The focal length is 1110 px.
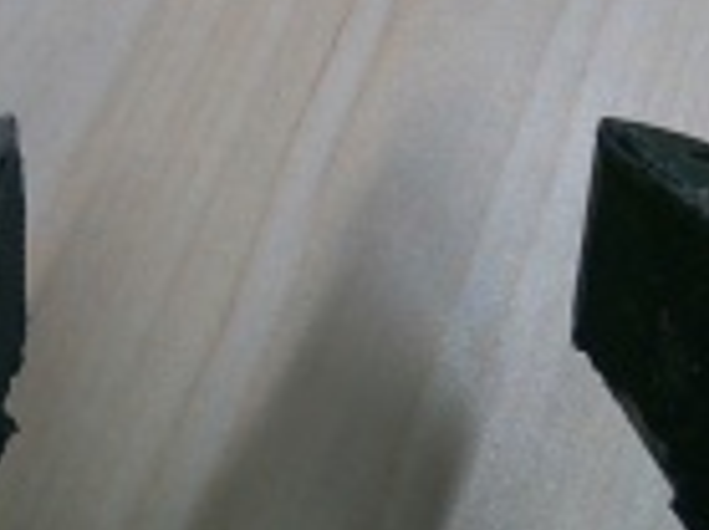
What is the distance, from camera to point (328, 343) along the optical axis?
126 millimetres

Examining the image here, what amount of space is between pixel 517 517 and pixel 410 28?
5.9cm

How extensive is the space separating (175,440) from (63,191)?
0.098 feet

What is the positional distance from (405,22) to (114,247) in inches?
1.84

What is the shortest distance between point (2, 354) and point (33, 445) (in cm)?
3.0

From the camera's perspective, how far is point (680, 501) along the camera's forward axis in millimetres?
90

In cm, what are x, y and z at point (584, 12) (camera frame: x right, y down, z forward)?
(2.9, -3.3, 14.6)

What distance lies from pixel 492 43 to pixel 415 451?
0.05m

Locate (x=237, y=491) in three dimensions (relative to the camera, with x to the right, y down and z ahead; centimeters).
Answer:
(-1.3, 2.4, 12.0)

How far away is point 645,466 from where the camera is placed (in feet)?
0.44

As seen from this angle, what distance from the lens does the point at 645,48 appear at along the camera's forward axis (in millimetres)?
148

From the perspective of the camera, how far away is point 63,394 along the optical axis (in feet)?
0.38

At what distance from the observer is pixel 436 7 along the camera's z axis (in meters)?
0.14

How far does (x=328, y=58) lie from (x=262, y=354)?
0.122 feet

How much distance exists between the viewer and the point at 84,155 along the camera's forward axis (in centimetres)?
12.3

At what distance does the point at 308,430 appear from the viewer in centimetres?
12.4

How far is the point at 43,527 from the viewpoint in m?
0.11

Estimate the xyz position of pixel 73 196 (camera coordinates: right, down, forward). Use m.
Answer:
(-0.032, -0.008, 0.122)
